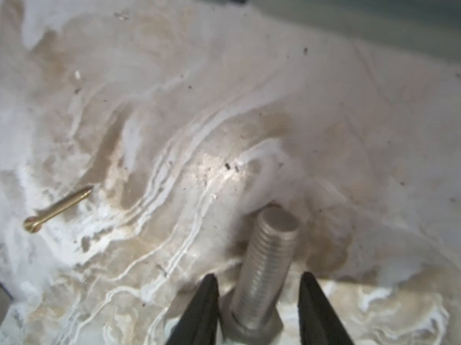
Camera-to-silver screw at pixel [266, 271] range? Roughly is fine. 0.08 m
